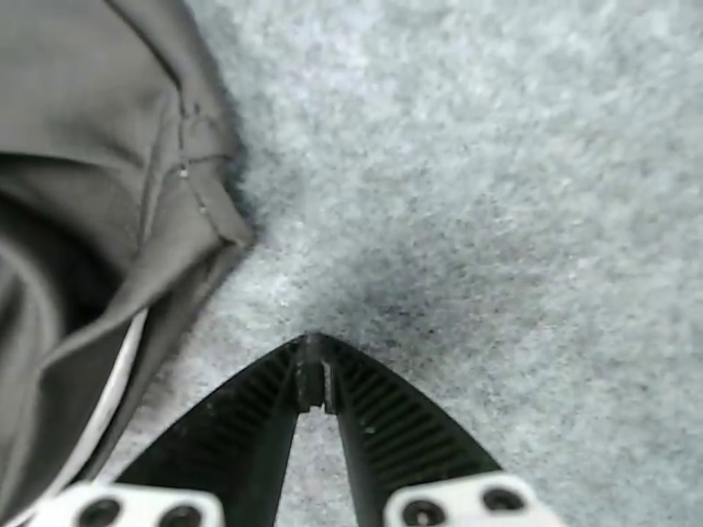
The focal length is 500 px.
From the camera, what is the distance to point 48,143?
0.279 feet

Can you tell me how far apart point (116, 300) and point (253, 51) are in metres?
0.051

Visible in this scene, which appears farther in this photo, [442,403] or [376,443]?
[442,403]

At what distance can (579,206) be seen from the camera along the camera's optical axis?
3.86 inches

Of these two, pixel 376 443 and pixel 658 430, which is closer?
pixel 376 443

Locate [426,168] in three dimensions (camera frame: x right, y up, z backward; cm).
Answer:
(1.7, 1.7, -9.6)

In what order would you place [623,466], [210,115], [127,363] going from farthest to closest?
[623,466]
[127,363]
[210,115]

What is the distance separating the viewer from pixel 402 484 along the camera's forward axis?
0.078 metres

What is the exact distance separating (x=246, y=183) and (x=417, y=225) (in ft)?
0.117

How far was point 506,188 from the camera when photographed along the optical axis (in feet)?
0.320

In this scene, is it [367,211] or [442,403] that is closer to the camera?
[367,211]

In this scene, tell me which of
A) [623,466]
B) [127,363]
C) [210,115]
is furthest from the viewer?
[623,466]

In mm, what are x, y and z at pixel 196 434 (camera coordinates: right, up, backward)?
(-26, -31, -89)

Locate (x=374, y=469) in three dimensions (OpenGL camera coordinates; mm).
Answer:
(5, -35, -83)

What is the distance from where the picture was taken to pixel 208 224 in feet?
0.266

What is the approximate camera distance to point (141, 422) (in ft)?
0.445

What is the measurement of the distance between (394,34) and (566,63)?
0.030m

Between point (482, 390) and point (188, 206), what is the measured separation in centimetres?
8.1

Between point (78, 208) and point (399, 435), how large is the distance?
0.075 m

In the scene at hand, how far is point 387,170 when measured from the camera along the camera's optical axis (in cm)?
9.7

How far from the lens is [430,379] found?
0.392ft

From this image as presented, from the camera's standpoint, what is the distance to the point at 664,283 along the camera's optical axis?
0.342ft

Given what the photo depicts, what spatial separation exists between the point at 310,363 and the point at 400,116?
55 millimetres
